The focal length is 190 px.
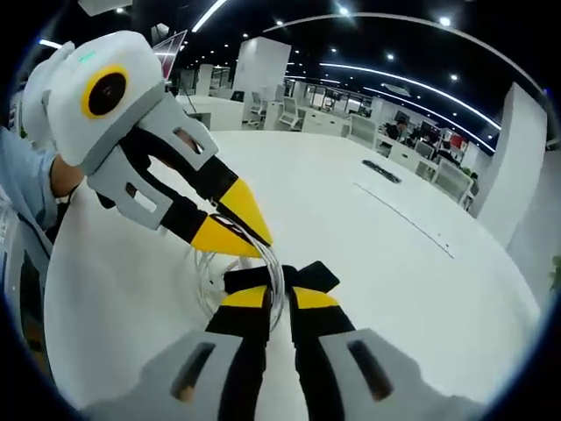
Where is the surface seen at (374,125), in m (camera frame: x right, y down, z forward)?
(1.251, -1.103, 2.040)

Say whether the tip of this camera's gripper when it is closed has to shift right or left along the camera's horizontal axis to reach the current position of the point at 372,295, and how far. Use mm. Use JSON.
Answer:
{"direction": "right", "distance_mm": 108}

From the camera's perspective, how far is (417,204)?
45.7 cm

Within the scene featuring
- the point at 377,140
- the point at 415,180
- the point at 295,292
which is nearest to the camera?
the point at 295,292

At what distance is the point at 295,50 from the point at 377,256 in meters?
6.53

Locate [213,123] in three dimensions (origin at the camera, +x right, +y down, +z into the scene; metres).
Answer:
(-0.808, -1.046, 1.978)

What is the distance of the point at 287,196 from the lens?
13.19 inches

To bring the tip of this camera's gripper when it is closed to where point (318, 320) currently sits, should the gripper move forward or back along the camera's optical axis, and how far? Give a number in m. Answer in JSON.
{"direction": "back", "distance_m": 0.051}

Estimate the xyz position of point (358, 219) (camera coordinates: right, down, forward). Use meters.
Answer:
(0.146, 0.019, 0.320)

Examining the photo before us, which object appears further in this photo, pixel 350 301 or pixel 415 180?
pixel 415 180

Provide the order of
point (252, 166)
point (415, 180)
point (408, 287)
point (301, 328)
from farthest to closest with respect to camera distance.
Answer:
1. point (415, 180)
2. point (252, 166)
3. point (408, 287)
4. point (301, 328)

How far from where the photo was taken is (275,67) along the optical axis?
4.11 meters

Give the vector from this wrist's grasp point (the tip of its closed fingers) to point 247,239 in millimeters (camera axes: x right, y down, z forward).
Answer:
(-36, -33, 9)

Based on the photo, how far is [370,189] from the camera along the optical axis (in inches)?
17.55

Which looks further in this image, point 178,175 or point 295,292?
point 178,175

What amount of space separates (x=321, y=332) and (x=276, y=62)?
5756 millimetres

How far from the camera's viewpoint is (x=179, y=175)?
1.097 ft

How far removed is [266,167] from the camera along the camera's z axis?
427mm

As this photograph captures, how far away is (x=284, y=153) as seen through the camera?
0.54 m

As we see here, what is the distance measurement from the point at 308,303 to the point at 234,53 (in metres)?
6.55

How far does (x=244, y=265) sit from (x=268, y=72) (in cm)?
548.6

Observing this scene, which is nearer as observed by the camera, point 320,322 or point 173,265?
point 320,322

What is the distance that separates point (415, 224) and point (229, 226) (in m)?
0.43

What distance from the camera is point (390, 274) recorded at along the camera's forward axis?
0.23 metres

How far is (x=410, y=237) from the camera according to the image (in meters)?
0.32

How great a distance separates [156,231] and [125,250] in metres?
0.05

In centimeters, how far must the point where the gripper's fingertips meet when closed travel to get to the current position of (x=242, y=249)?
4.7
